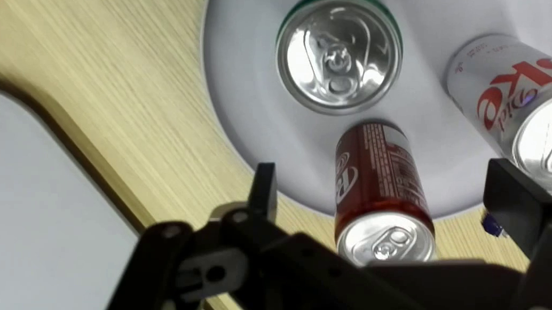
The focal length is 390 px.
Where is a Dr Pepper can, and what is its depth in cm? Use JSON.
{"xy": [379, 174], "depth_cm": 23.2}
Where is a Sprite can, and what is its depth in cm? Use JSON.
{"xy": [338, 53], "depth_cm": 17.4}
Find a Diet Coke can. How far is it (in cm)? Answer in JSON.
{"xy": [518, 89], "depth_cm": 18.6}
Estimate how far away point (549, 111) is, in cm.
17.3
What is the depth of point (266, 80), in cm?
28.5
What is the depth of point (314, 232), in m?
0.353
